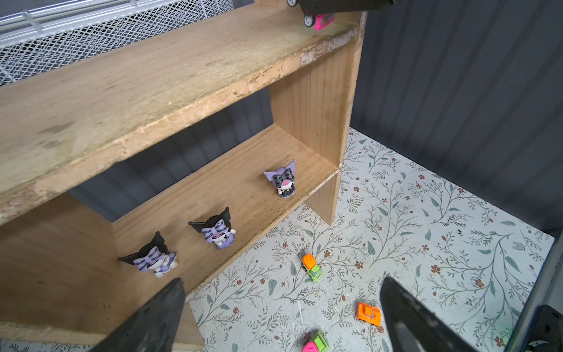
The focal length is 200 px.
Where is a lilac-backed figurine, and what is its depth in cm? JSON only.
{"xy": [282, 177], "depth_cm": 30.3}
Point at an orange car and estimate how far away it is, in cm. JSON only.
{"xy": [368, 313], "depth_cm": 37.9}
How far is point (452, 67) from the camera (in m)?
0.476
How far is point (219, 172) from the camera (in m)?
0.397
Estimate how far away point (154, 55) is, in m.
0.213
